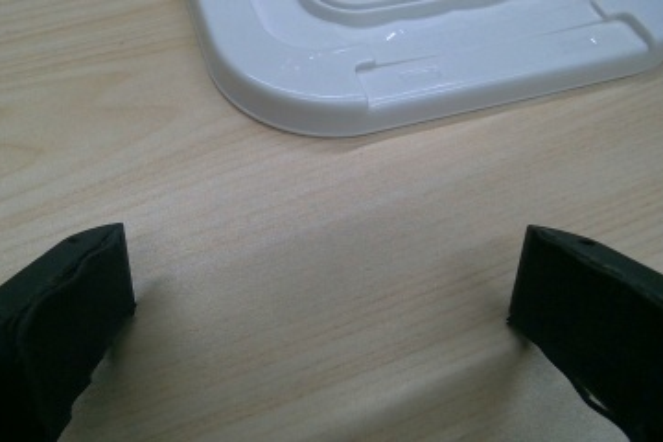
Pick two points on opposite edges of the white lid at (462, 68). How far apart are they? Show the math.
Physical size ≈ 14.3 cm
Endpoints: (209, 68), (651, 68)
Size in the image = 651 - 209 = 442 px
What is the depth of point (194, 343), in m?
0.095
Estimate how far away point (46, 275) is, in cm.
6.7
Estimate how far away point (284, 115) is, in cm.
11.7
